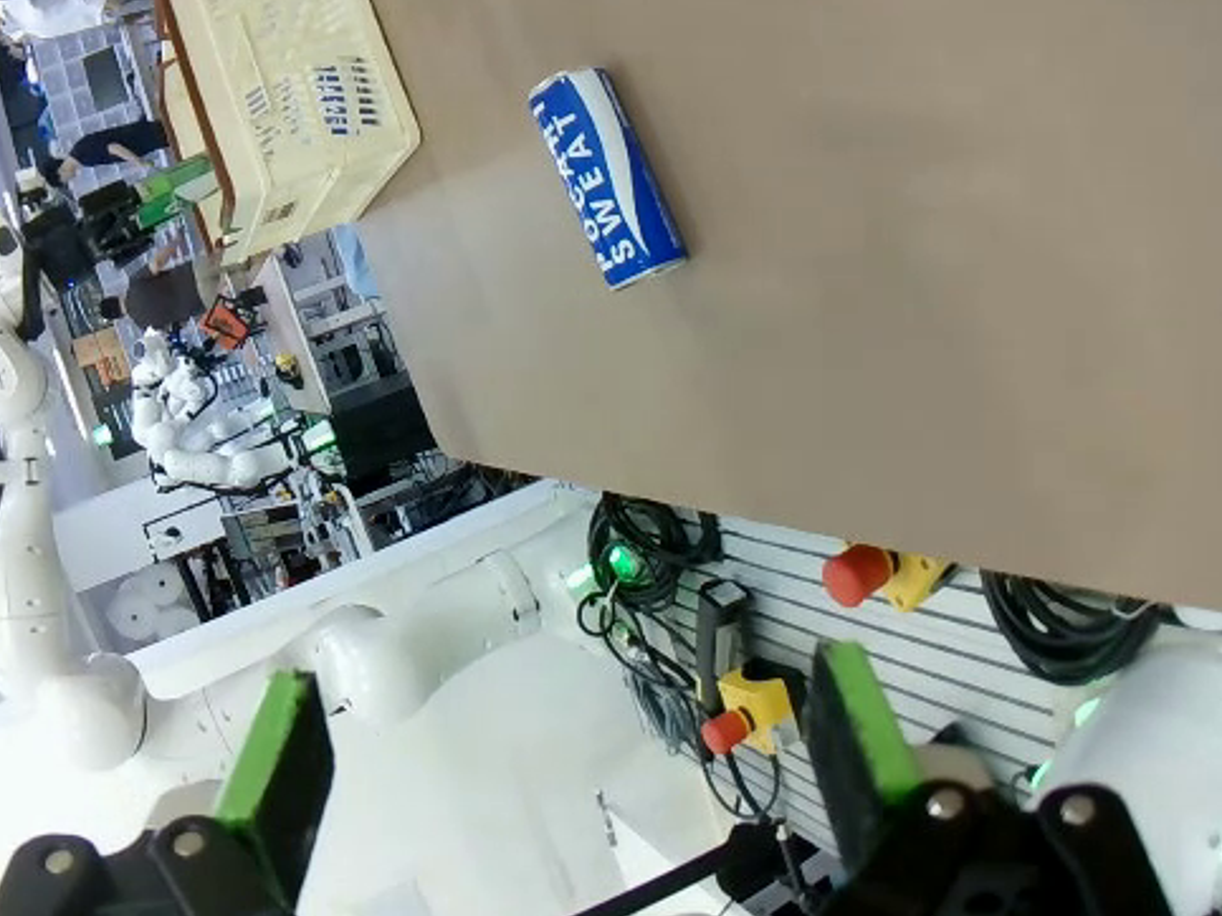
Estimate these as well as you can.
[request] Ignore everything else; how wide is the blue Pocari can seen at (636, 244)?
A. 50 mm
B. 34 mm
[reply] A. 50 mm
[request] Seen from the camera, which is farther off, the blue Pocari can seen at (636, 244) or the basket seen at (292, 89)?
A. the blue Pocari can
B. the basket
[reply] B. the basket
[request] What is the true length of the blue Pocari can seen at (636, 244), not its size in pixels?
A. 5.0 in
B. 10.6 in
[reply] A. 5.0 in
